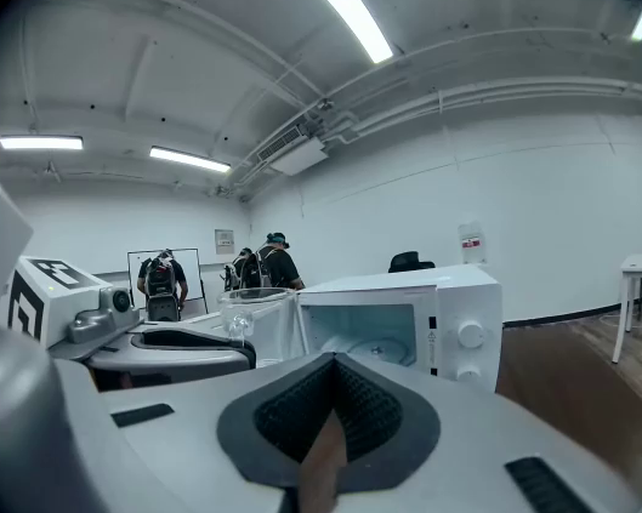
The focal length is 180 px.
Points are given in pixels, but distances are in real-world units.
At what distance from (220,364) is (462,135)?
2.933 metres

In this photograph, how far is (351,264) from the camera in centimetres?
277.3

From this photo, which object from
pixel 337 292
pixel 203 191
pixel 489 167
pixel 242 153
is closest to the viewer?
pixel 337 292

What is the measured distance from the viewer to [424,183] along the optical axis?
207.4cm

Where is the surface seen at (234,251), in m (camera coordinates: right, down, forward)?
(-1.992, -0.123, 4.086)

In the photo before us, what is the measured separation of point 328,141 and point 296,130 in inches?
22.19

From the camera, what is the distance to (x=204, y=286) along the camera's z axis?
11.320ft

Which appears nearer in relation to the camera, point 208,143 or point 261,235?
point 208,143

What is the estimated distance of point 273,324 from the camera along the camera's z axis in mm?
401

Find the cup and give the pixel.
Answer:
(238, 315)

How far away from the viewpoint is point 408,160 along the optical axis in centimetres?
218.5

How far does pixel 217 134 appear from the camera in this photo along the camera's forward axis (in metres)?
2.518

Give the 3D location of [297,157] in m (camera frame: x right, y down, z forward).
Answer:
(-0.376, -1.548, 2.687)

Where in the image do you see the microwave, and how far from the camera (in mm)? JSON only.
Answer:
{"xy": [438, 315], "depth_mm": 237}

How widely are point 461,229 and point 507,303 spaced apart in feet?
3.493

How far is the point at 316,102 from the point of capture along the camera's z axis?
5.735ft

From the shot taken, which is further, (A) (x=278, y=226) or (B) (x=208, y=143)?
(A) (x=278, y=226)

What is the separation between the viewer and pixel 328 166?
300.2 cm

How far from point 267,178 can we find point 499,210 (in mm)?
4117
